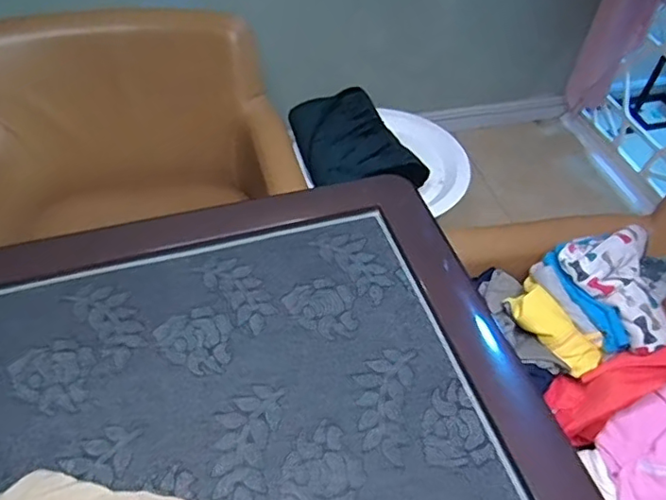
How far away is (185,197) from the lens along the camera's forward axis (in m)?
1.357

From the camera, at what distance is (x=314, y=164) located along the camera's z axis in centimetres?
123.3

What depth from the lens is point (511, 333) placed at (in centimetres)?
96.8

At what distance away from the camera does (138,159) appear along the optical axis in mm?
1292

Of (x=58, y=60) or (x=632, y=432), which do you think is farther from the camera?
(x=58, y=60)

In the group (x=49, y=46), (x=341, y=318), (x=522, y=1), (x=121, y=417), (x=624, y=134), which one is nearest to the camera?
(x=121, y=417)

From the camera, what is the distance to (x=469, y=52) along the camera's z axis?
2048 mm

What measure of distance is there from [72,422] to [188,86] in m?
0.793

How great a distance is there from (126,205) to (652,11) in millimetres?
1574

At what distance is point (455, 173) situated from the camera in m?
1.303

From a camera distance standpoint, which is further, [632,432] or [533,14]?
[533,14]

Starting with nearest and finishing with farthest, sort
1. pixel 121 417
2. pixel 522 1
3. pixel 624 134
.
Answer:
pixel 121 417 → pixel 522 1 → pixel 624 134

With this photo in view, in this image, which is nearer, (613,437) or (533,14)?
(613,437)

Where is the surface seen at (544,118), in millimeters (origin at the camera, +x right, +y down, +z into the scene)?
(851, -528, 2260)

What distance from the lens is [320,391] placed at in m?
0.705

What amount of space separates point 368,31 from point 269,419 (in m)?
1.695

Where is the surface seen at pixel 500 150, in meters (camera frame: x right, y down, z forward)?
(0.608, -0.361, 2.053)

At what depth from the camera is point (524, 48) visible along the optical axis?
6.550ft

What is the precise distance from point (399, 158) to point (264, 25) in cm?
114.4

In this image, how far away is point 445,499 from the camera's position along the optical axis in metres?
0.617

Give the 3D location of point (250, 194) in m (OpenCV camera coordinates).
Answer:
(-0.196, -0.135, 1.394)

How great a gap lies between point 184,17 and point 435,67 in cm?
118.0

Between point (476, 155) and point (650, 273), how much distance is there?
1093mm
